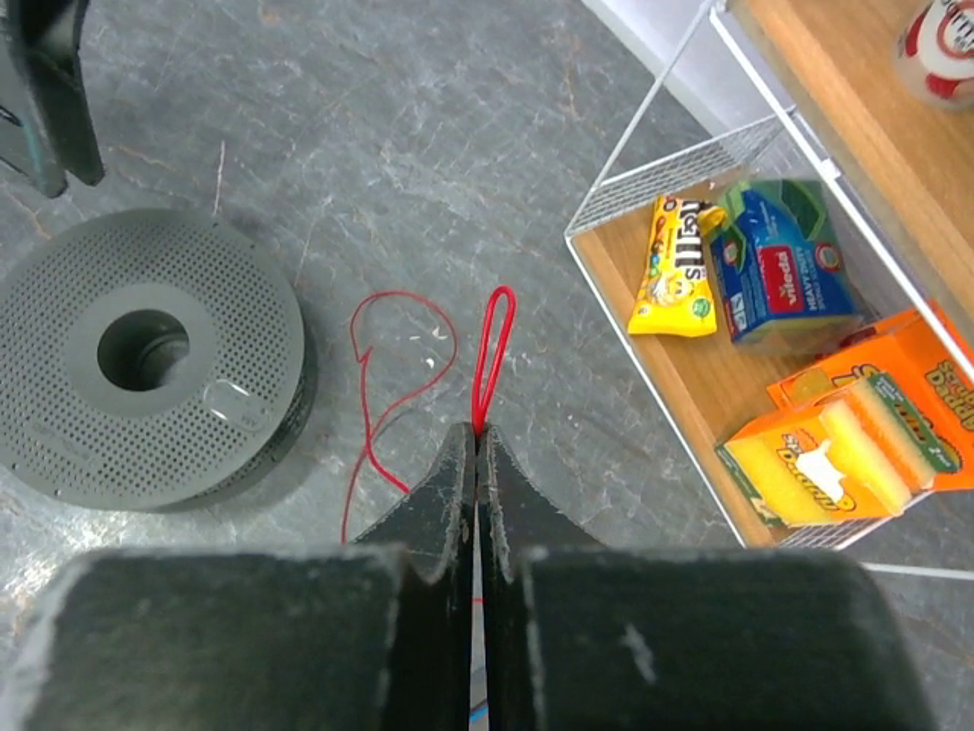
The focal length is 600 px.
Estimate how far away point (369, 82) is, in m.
0.527
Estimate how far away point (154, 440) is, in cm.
36.0
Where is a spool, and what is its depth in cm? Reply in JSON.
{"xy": [160, 369], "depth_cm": 42.9}
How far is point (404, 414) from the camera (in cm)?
45.2
